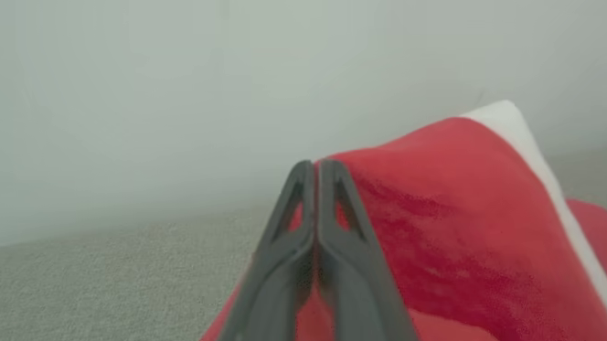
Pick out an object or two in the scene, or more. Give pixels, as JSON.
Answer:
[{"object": "garment", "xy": [456, 290]}]

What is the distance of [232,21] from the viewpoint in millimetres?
427

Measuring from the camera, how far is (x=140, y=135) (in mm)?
473

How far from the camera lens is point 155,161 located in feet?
1.605

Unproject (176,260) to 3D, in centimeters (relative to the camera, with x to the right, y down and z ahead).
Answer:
(-8.7, 6.2, 30.7)

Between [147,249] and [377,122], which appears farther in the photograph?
[377,122]

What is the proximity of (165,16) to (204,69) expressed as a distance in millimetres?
60

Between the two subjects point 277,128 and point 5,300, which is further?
point 277,128

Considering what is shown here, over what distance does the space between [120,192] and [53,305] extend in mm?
237

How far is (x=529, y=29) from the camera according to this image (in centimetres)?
46.5

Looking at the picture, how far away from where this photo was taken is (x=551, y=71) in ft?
1.615

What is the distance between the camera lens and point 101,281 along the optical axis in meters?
0.296

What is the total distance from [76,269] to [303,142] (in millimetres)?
267

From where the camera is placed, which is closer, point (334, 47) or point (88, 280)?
point (88, 280)

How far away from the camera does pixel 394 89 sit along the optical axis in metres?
0.481

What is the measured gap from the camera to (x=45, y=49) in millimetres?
420

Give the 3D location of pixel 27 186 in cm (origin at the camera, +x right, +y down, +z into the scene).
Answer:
(-30.5, 1.8, 48.7)

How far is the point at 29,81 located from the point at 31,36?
46 mm
